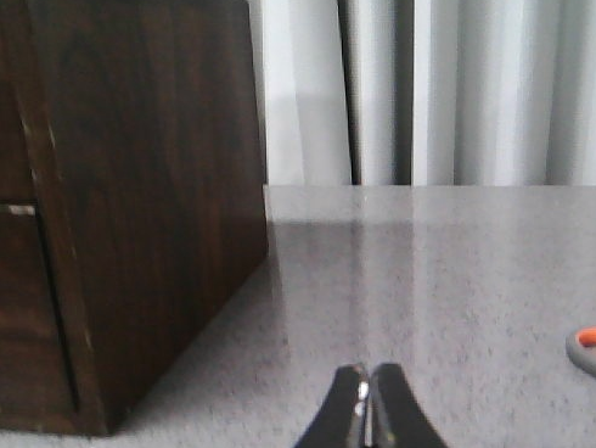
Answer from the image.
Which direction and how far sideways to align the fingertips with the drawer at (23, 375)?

About 0.163 m left.

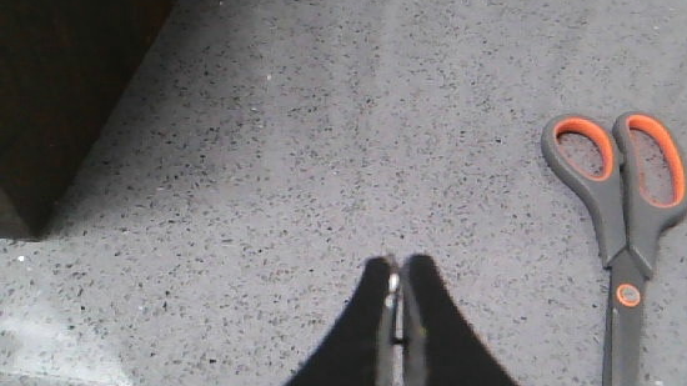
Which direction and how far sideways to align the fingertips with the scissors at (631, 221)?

About 0.116 m right.

